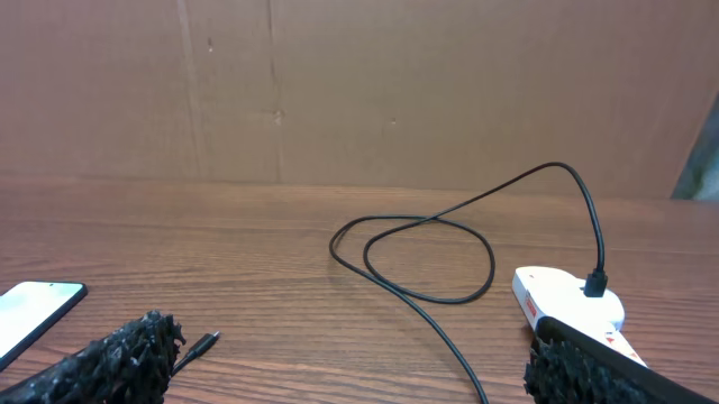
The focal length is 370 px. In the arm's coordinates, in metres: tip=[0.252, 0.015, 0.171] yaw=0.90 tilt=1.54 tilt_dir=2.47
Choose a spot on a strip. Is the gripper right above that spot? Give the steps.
Strip: at (567, 300)
Spot straight below the gripper: below the picture
Error right in the picture ~ 0.175 m
Error up in the picture ~ 0.163 m
Picture right, in the arm's axes = (cos(yaw), sin(yaw)) = (cos(0.90), sin(0.90)) = (0.622, 0.783)
Picture up, in the arm's axes = (-sin(yaw), cos(yaw)) = (-0.783, 0.622)
Move = error right * picture right + error up * picture up = 0.175 * (0.622, 0.783) + 0.163 * (-0.783, 0.622) = (-0.019, 0.238) m
Goal = tip + move = (0.252, 0.015) + (-0.019, 0.238) = (0.233, 0.253) m
Length of the move = sqrt((-0.019)**2 + 0.238**2) = 0.239 m
Lined up (within 0.02 m)? 0.239 >= 0.02, so no
